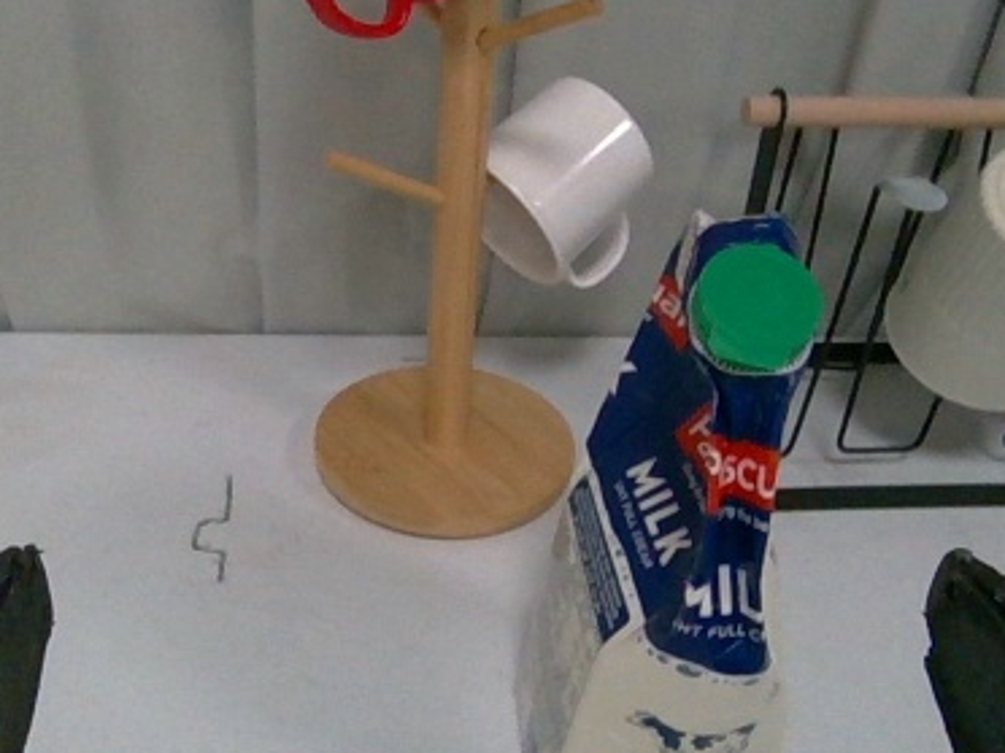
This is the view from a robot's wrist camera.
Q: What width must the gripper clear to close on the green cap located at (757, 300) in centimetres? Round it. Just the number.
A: 3
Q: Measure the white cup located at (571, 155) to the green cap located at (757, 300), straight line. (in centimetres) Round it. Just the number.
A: 21
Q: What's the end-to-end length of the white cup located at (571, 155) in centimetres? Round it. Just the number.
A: 9
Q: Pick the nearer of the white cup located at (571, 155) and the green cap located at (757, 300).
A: green cap
